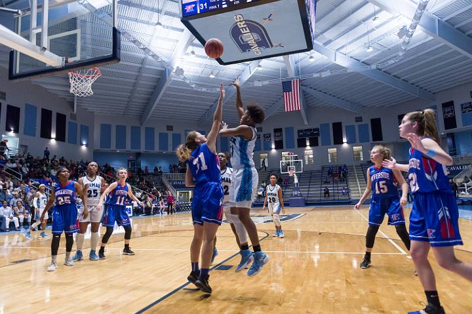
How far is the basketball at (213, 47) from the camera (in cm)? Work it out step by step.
Edge pixels: (214, 38), (214, 58)
True size: about 26.4 cm
Size in the image = 58 - 38 = 20 px
Focal length: about 320 px
Distance = focal length * true size / size in the image = 320 * 26.4 / 20 = 422.4 cm
